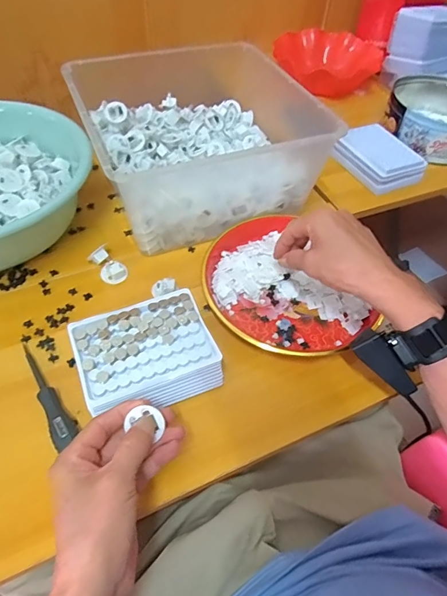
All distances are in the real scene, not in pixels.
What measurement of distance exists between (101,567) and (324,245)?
0.319 meters

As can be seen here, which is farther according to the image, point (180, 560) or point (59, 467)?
point (180, 560)

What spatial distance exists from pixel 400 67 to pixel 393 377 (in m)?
0.689

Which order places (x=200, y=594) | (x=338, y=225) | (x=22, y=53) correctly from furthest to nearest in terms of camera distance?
(x=22, y=53)
(x=338, y=225)
(x=200, y=594)

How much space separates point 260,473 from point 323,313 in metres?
0.196

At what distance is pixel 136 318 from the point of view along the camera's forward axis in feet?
1.362

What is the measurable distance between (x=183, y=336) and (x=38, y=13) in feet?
2.404

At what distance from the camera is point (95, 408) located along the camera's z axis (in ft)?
1.200

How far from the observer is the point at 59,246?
1.796 feet

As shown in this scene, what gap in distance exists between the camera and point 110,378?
0.379 meters

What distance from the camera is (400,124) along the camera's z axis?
69.7 cm

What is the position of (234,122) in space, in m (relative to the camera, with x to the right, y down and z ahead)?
(0.018, -0.282, 0.659)

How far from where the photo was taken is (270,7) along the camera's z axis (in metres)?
0.899

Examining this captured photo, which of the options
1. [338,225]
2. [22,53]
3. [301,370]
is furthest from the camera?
[22,53]

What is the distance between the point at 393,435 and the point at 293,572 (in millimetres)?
223

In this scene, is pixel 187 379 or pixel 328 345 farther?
pixel 328 345

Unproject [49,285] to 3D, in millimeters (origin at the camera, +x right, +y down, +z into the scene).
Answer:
(-214, -16, 502)

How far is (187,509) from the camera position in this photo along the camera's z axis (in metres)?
0.425

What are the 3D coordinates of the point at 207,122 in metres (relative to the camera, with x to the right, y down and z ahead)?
(-0.025, -0.282, 0.658)

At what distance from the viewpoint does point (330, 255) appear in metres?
0.398

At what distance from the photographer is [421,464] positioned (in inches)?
17.24

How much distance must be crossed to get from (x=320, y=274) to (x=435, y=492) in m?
0.259

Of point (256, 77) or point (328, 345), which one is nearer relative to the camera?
point (328, 345)
